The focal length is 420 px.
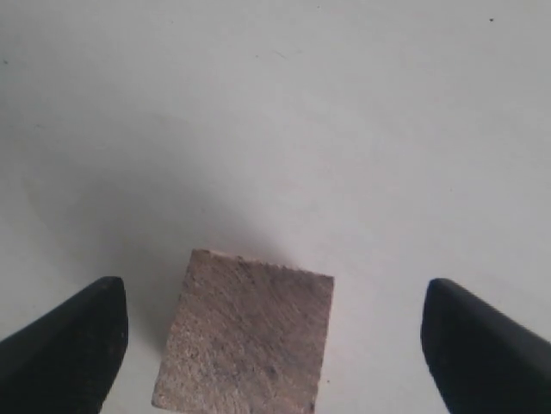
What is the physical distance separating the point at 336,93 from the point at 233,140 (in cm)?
5.9

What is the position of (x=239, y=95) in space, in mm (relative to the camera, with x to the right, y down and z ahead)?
(-18, -49, 219)

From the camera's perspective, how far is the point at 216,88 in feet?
0.719

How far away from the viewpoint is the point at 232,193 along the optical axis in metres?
0.203

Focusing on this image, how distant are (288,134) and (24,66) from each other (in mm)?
140

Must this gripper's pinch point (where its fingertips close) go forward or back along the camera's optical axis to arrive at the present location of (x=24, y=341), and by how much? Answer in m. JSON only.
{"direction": "back", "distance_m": 0.038}

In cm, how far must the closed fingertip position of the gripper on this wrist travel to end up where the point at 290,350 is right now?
2.6

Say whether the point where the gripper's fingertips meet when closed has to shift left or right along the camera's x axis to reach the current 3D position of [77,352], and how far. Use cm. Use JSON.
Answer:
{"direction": "left", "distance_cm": 4.4}

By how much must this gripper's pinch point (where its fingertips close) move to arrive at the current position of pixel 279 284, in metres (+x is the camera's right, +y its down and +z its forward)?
(0.000, -0.002, 0.024)

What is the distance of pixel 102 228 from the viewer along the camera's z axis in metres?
0.197

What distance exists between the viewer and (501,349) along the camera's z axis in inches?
3.32

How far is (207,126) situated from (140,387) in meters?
0.121

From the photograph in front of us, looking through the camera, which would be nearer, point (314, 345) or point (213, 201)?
point (314, 345)

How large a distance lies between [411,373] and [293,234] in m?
0.077

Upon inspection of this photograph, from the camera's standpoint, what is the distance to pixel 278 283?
0.473ft

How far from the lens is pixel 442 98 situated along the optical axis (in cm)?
22.1

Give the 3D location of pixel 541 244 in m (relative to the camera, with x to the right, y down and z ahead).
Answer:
(0.124, 0.025, 0.199)

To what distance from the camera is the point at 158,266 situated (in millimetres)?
192

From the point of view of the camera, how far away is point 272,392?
13.5 centimetres

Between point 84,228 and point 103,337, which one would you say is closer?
point 103,337

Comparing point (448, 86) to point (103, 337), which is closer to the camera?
point (103, 337)

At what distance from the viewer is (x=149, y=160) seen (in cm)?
20.7

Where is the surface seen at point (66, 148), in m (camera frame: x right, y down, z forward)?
(-0.101, -0.020, 0.208)

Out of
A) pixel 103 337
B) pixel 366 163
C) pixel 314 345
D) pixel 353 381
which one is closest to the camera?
pixel 103 337

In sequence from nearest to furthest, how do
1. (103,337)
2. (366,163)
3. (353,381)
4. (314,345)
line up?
(103,337) → (314,345) → (353,381) → (366,163)

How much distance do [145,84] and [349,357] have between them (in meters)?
0.163

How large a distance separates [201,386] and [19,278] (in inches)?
4.26
